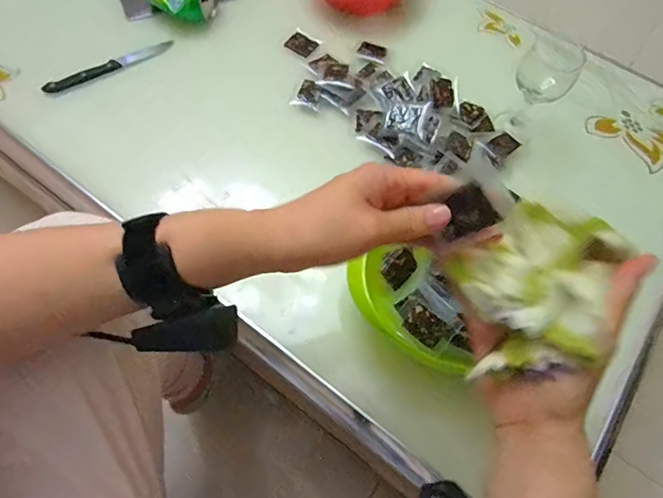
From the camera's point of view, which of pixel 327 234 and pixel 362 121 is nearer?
pixel 327 234

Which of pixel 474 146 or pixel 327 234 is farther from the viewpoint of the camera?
pixel 474 146

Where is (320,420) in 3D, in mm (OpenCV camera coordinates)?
(-22, 344, 868)

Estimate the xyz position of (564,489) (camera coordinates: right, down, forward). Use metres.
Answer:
(0.137, 0.141, 0.254)

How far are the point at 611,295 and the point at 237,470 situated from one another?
80.1 centimetres

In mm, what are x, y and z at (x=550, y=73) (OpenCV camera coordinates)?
(273, -219, 540)

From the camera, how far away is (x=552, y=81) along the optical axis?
54.3 cm

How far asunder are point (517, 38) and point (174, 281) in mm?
696

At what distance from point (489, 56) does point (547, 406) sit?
0.621m

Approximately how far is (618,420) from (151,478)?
19.47 inches

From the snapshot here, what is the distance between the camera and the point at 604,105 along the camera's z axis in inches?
25.55

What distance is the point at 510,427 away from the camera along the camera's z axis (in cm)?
28.4

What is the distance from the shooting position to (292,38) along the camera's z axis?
66.6cm

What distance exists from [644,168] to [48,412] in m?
0.762

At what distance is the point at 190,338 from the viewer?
0.302 meters

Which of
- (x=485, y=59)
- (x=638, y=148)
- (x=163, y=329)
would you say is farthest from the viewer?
(x=485, y=59)

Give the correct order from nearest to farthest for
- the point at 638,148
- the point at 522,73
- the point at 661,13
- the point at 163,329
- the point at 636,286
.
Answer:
1. the point at 636,286
2. the point at 163,329
3. the point at 522,73
4. the point at 638,148
5. the point at 661,13

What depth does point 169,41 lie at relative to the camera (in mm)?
658

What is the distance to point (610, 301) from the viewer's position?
0.836 feet

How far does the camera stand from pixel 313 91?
61.2cm

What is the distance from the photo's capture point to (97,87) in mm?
627

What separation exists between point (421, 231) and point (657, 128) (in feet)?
1.881

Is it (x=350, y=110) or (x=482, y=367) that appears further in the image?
(x=350, y=110)
